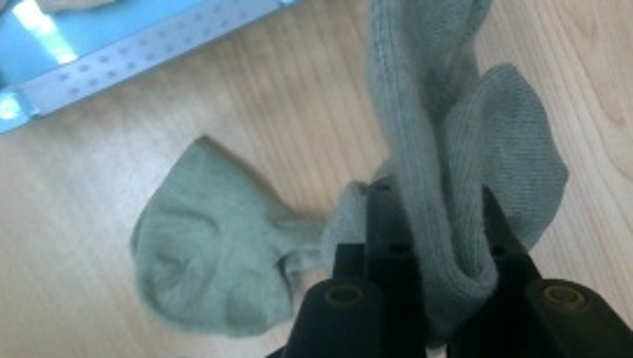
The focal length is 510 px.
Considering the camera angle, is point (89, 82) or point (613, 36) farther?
point (613, 36)

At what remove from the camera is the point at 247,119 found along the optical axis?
9.51 inches

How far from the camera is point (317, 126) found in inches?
9.60

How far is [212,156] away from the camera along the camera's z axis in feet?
0.761

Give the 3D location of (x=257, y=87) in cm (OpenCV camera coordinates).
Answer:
(-2.7, -4.2, 24.0)

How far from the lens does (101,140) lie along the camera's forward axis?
0.239 m

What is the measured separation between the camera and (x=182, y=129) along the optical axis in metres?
0.240

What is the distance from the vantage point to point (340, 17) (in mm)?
237

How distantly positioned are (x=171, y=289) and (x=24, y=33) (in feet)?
0.407

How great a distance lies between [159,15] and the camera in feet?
0.752

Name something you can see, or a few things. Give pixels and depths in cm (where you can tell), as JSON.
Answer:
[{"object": "blue basket", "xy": [147, 47], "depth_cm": 15.5}, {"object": "grey-green sock", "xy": [441, 138]}]

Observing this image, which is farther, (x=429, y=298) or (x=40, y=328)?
(x=40, y=328)

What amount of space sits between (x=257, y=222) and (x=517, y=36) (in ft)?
0.511

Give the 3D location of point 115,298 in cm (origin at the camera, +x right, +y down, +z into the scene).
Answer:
(-9.5, 5.7, 25.0)

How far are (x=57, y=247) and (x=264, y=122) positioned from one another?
11.1 centimetres

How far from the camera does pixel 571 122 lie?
0.252 meters

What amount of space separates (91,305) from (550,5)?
266 millimetres
